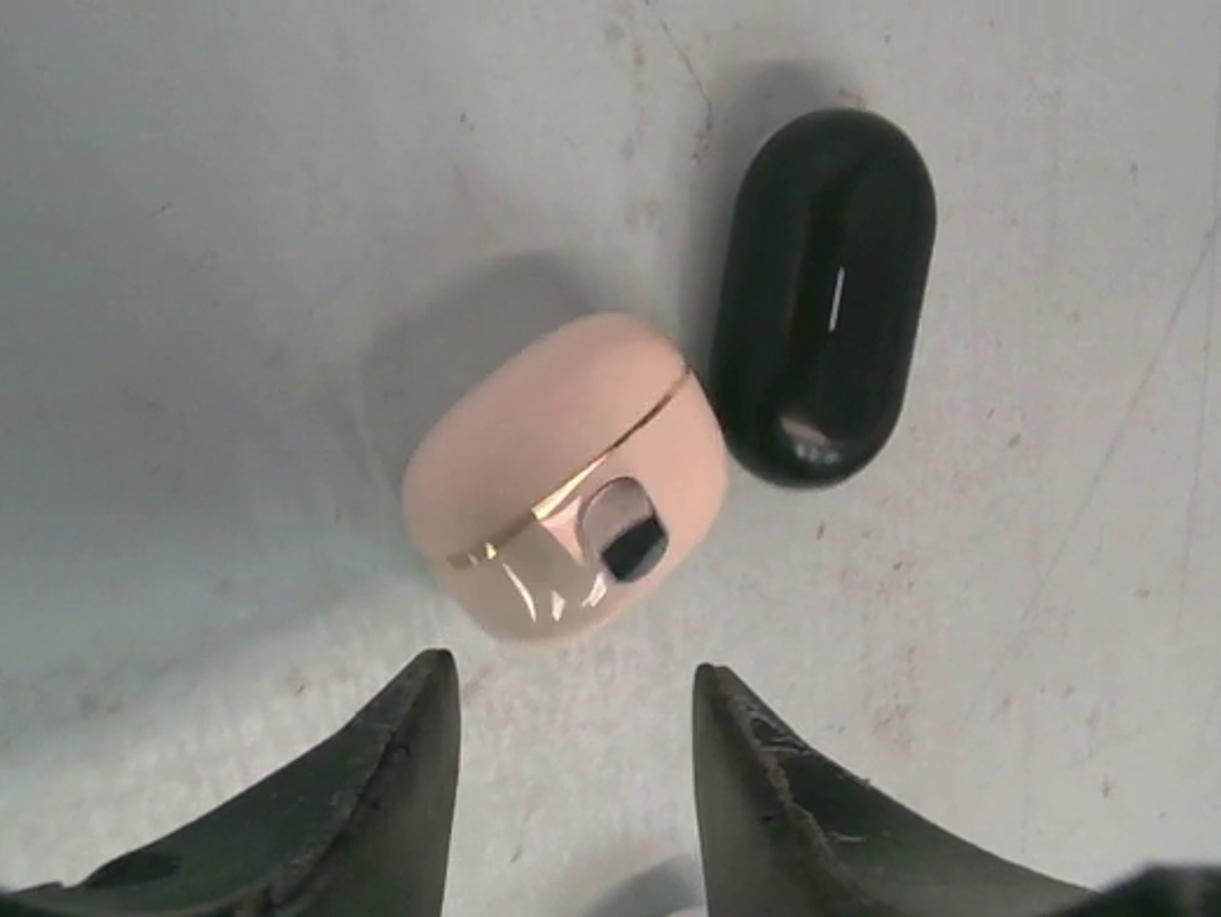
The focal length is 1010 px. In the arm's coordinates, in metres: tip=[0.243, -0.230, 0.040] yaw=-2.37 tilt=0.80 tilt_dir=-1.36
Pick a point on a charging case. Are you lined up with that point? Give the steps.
Charging case: at (567, 473)
Going straight down, the gripper lands at: (521, 654)
Error right in the image ≈ 0.005 m
Error up in the image ≈ 0.030 m
Image right, in the arm's axes = (cos(yaw), sin(yaw)) = (cos(-2.37), sin(-2.37)) = (-0.717, -0.697)
Image up, in the arm's axes = (-sin(yaw), cos(yaw)) = (0.697, -0.717)
Move = error right × image right + error up × image up = 0.005 × (-0.717, -0.697) + 0.030 × (0.697, -0.717) = (0.017, -0.025) m
Target = tip + move = (0.243, -0.230) + (0.017, -0.025) = (0.260, -0.255) m
Distance to move = √(0.017² + (-0.025)²) = 0.030 m
Lined up (within 0.02 m)? 0.030 ≥ 0.02, so no
